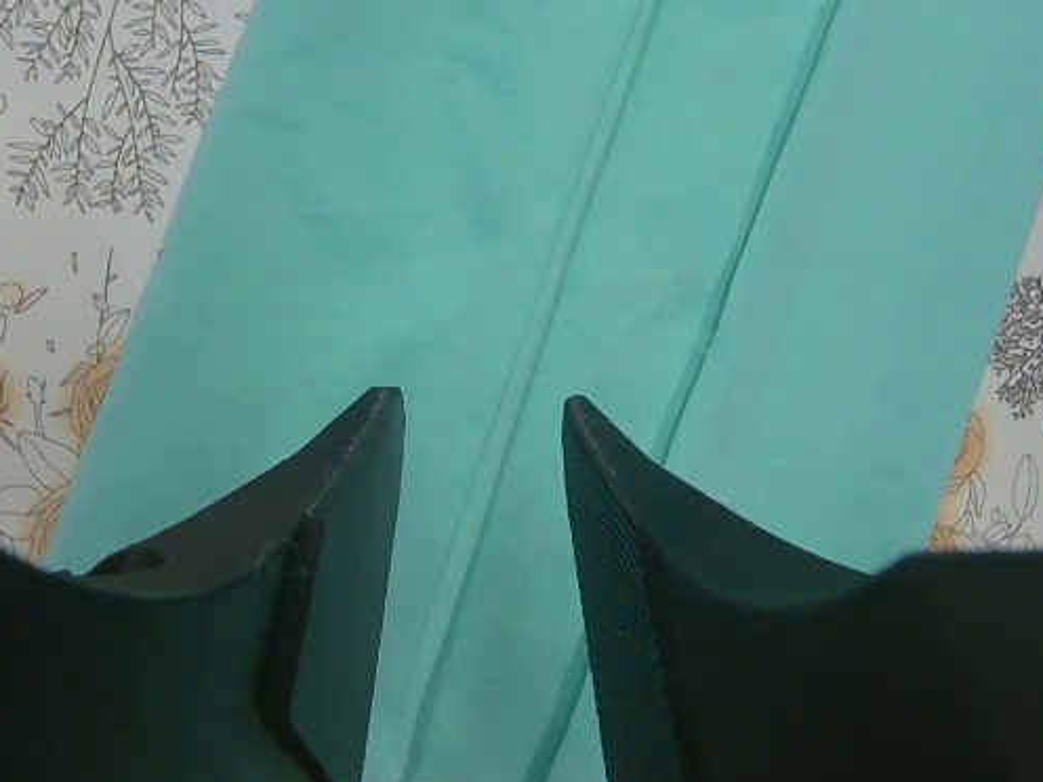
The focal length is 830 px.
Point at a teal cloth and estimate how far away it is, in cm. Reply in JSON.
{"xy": [652, 108], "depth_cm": 25.1}
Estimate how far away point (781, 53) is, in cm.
25.5
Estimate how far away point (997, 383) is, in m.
0.26
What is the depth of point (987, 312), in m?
0.26
